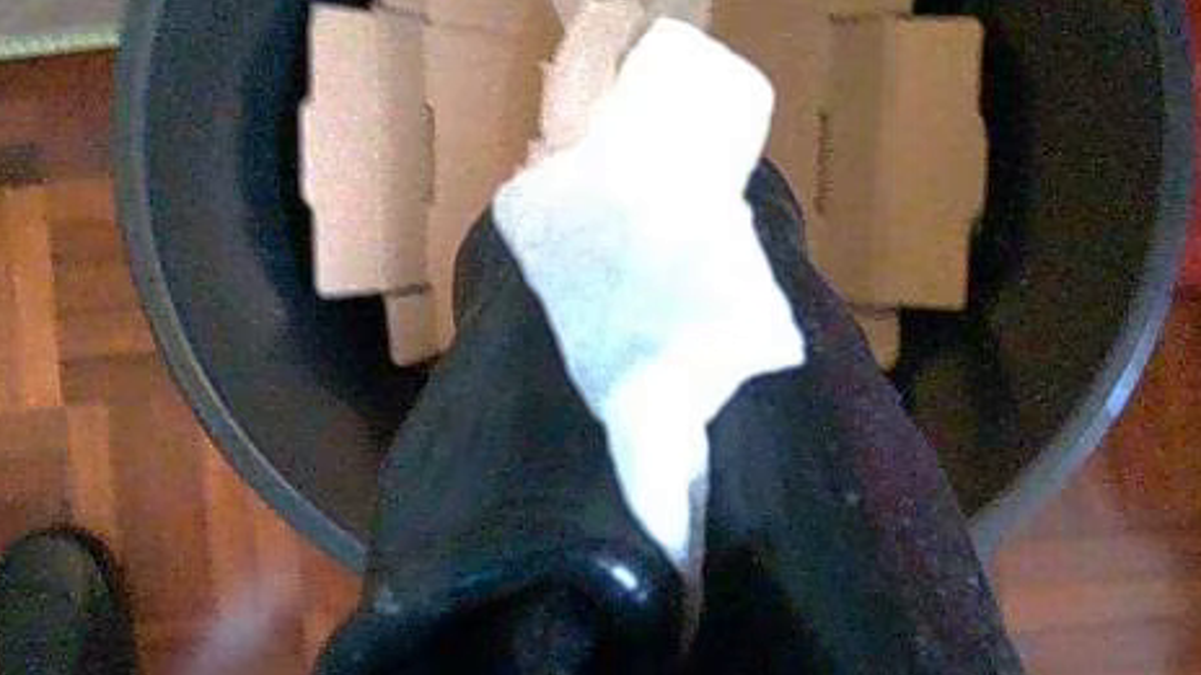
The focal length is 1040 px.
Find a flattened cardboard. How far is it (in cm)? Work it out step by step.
Pixel: (902, 130)
Endpoints: (898, 16), (898, 306)
Apparent size = 306 - 16 = 290 px
Real size: about 9.7 cm
Distance = focal length * real size / apparent size = 1040 * 9.7 / 290 = 34.8 cm
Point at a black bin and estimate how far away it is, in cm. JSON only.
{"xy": [195, 376], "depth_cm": 27.8}
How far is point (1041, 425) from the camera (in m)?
0.286
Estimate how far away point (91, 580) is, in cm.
55.0
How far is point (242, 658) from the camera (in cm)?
56.6
